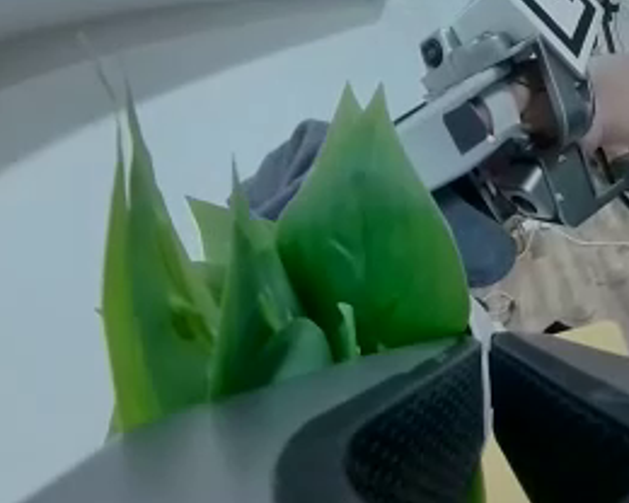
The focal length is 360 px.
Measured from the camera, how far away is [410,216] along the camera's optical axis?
0.101m

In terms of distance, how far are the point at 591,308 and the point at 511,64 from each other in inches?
56.99

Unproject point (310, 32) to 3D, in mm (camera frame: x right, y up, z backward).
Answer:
(-62, 730, -1158)

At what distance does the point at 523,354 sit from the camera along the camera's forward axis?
0.275 feet

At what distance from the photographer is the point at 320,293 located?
0.121 metres

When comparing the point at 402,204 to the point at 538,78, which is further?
the point at 538,78

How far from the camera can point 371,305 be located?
113 millimetres

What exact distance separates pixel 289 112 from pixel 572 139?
0.930 meters

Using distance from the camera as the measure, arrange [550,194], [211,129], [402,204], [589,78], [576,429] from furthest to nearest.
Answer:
[211,129] > [550,194] > [589,78] > [402,204] > [576,429]

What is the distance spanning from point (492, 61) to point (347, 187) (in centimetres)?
10.3

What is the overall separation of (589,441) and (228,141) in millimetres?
827

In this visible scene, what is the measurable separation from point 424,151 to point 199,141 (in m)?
0.678

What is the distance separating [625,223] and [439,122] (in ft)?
5.875

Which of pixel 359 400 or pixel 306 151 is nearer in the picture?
pixel 359 400

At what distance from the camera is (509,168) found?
17.4 centimetres

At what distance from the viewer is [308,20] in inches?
45.39

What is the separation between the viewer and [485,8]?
0.139m

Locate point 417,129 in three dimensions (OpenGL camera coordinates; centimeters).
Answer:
(3.9, 4.9, -13.9)

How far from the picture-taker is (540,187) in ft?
0.533

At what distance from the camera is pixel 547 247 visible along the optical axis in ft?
5.081

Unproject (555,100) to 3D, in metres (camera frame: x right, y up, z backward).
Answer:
(0.105, 0.067, -0.130)

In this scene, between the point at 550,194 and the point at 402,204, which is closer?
the point at 402,204

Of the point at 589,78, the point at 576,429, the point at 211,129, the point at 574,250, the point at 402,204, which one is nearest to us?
the point at 576,429
